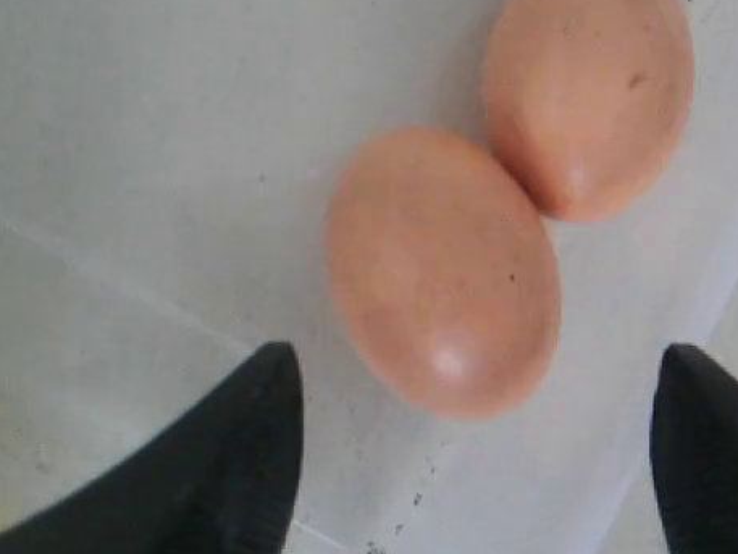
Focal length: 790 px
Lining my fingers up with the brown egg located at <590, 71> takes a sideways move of 2.0 cm to the right.
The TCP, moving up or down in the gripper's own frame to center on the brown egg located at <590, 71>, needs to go 4.1 cm up.
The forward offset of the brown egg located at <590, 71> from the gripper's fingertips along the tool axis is 4.2 cm.
